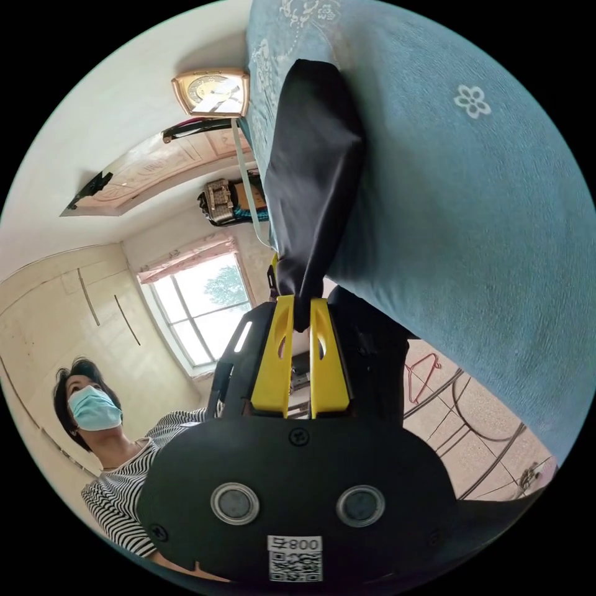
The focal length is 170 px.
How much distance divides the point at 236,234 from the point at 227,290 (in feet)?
4.271

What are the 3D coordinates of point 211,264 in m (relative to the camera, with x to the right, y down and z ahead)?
(-1.994, -0.885, 3.538)

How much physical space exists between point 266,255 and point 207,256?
1.277 metres

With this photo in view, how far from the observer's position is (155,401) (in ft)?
9.184

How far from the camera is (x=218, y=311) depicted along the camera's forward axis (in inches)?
160.28

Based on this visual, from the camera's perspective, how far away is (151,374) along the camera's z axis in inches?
117.97

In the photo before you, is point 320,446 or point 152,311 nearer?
point 320,446

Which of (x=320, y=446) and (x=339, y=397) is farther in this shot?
(x=339, y=397)

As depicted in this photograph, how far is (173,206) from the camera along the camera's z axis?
95.80 inches

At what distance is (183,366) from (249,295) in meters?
2.939

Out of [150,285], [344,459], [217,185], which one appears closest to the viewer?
[344,459]

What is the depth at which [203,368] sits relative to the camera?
4.523 m

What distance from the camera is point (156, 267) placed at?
308.4 cm

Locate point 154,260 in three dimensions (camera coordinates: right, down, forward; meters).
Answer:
(-3.291, -0.990, 3.036)

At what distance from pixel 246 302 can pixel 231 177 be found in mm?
2715

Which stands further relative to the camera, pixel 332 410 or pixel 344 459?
pixel 332 410

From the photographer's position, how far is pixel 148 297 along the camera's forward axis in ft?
11.041

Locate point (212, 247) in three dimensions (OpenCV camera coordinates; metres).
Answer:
(-1.890, -1.211, 3.322)

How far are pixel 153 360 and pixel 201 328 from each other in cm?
153.0

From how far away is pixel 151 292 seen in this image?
344.1 centimetres

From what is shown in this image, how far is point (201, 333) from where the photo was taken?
421.4 cm

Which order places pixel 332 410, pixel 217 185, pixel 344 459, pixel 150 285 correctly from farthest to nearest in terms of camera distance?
pixel 150 285
pixel 217 185
pixel 332 410
pixel 344 459

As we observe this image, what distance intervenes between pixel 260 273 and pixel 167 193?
2470 millimetres
